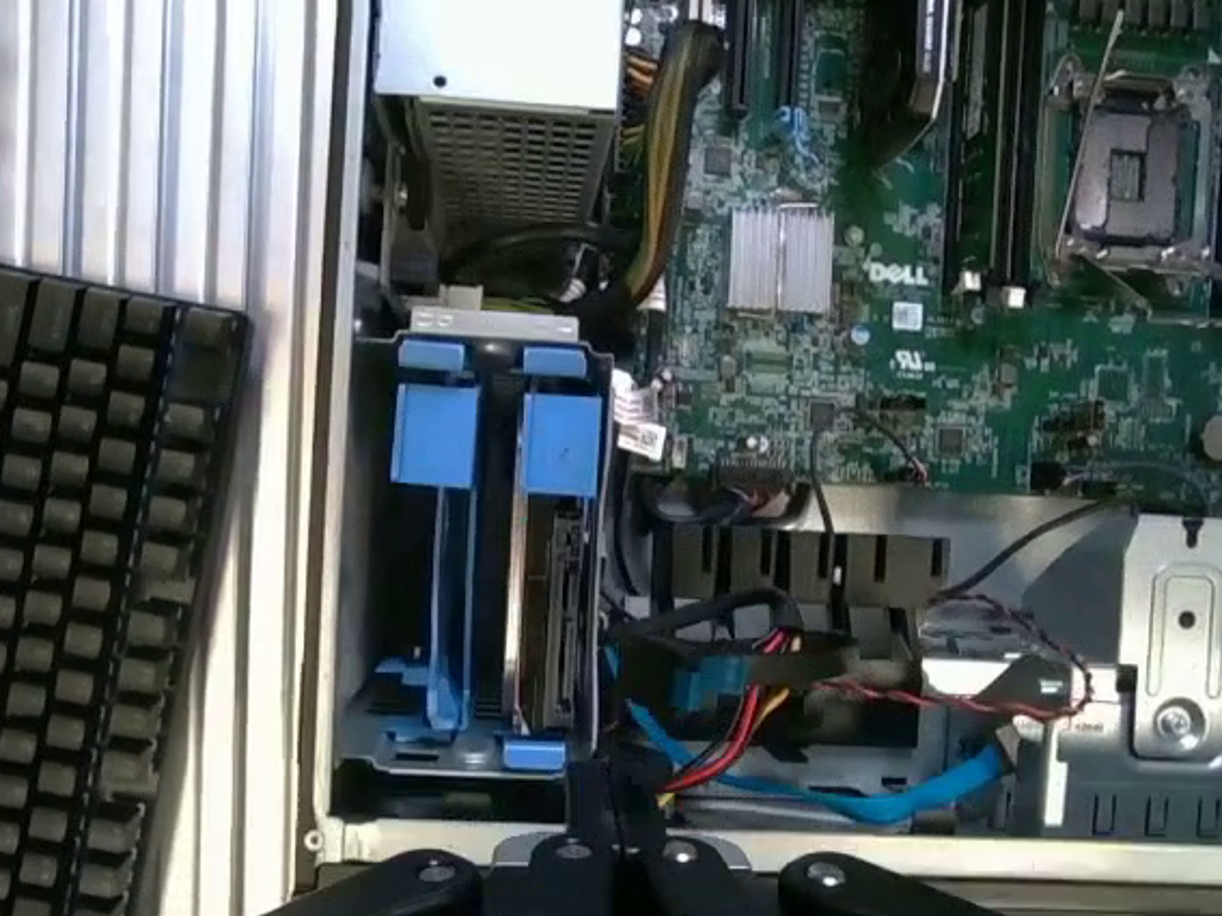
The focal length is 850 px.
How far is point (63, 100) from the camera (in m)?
0.376
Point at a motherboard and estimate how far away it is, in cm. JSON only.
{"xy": [973, 264], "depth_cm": 35.2}
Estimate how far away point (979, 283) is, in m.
0.353
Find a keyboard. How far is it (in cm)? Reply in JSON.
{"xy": [63, 475], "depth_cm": 34.3}
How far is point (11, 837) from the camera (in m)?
0.345
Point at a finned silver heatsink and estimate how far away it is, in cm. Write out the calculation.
Position in the image: (783, 246)
Edge pixels: (779, 310), (783, 204)
Span in pixels = sqrt((783 - 779)^2 + (310 - 204)^2) = 106 px
Physical span: about 4.6 cm
Distance = focal length * physical span / span in pixels = 850 * 4.6 / 106 = 36.9 cm
